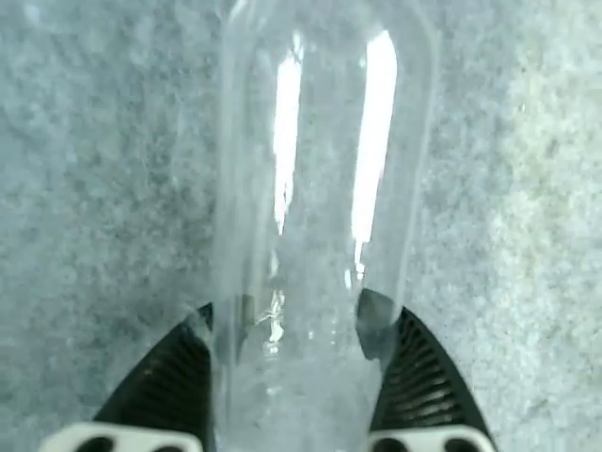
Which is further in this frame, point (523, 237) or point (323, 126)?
point (523, 237)

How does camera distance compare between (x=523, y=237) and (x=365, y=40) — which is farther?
(x=523, y=237)

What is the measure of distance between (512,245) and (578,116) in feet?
0.16

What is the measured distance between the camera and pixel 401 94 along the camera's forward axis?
0.13m

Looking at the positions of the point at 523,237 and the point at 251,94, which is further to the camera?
the point at 523,237

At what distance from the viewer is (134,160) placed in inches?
4.87

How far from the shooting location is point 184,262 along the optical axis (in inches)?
5.26

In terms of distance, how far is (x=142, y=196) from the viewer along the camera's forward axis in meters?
0.13

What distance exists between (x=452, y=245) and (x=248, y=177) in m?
0.07

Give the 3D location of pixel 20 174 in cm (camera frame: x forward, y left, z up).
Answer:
(12.0, 8.2, 1.5)

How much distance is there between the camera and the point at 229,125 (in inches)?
4.96

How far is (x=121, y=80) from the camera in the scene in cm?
11.8

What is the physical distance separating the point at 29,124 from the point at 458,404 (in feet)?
0.42

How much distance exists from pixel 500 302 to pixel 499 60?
0.08 m

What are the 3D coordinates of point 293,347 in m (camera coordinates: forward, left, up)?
(0.137, 0.006, -0.039)

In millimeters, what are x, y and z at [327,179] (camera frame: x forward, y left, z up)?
(135, -5, 15)

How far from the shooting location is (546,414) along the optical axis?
17.2 centimetres

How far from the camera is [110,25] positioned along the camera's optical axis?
0.375 feet

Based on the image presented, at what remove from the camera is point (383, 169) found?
5.38 inches

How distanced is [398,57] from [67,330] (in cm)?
13.2
